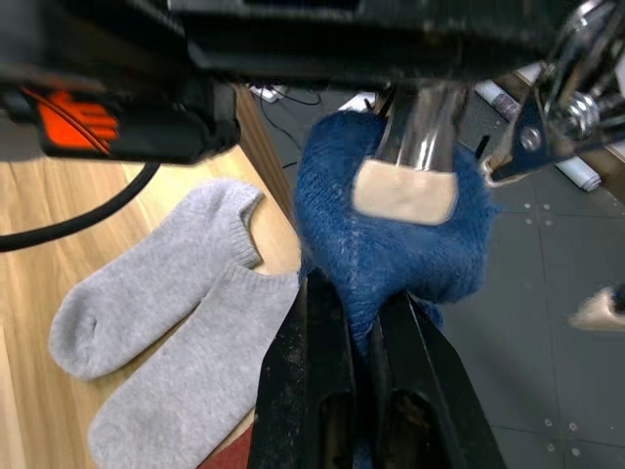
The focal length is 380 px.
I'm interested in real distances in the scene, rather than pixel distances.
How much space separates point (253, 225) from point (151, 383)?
0.135 metres

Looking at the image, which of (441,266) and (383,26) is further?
(441,266)

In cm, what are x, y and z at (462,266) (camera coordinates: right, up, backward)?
(3.3, -0.8, -8.5)

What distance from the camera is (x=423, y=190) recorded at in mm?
80

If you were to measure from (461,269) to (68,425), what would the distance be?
30.0 centimetres

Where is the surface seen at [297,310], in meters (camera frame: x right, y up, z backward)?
(-0.003, -0.015, -0.072)

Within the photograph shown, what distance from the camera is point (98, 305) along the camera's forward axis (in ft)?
0.933

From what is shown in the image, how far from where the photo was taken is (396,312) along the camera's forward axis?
0.229ft

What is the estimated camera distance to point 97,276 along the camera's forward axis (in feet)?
0.960

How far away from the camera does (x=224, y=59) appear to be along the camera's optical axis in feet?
0.218

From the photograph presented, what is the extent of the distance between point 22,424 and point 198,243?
0.176m

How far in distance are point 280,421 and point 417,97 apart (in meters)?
0.064

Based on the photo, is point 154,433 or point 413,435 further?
point 154,433

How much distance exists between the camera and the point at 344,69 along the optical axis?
6.5 cm

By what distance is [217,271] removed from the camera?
289mm

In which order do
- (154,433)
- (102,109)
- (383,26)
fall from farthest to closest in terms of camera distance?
(154,433) → (102,109) → (383,26)

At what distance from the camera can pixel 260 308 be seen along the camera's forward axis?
0.272 metres

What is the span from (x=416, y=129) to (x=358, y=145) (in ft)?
0.044

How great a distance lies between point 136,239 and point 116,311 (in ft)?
0.209

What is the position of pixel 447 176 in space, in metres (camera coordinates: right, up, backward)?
(0.028, 0.012, -0.079)

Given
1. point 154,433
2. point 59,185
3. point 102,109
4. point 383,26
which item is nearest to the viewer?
point 383,26

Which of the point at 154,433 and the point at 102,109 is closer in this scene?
the point at 102,109

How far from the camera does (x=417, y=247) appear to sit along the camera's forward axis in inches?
3.13
